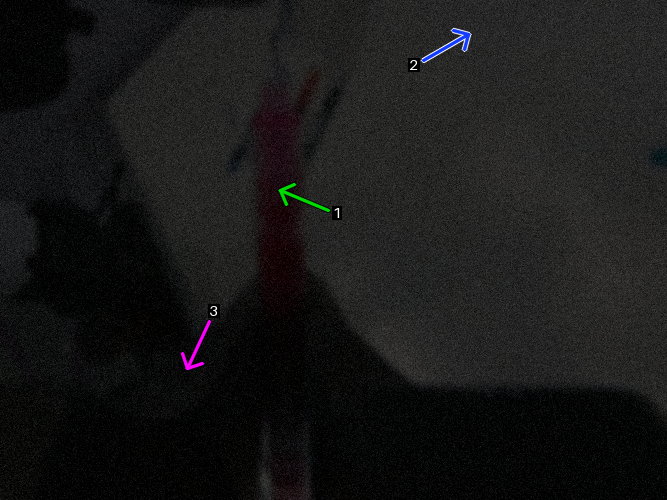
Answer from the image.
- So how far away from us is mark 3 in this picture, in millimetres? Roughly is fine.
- 87 mm.
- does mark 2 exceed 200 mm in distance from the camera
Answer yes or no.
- Yes.
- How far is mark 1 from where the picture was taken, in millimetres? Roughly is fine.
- 98 mm.
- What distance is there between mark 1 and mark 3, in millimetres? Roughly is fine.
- 35 mm.
